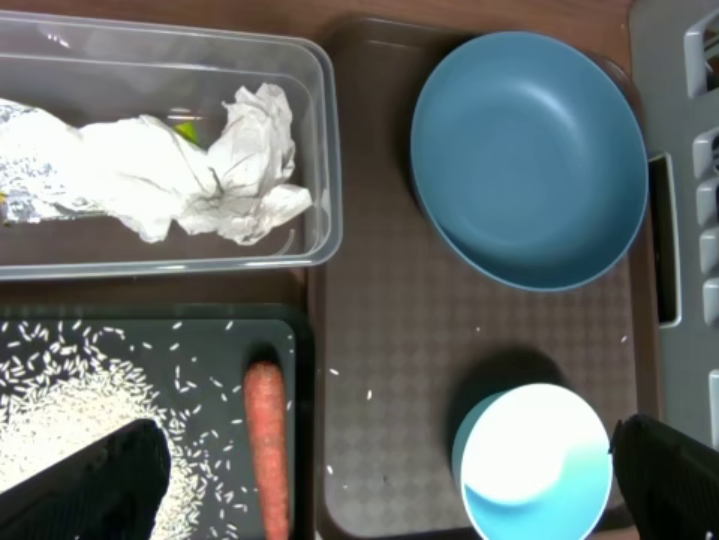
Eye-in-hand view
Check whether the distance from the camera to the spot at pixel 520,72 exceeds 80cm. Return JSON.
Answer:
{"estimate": false}
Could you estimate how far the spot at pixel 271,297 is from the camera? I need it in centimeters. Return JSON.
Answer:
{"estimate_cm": 35.8}
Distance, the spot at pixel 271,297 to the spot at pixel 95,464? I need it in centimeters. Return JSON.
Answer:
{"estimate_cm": 28.2}
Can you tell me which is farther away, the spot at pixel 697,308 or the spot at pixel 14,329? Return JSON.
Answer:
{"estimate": "spot at pixel 697,308"}
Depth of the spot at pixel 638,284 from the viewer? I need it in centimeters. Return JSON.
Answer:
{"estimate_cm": 42.6}
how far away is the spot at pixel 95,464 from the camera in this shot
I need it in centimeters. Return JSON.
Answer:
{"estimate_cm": 7.7}
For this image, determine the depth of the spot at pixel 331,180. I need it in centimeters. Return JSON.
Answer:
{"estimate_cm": 28.9}
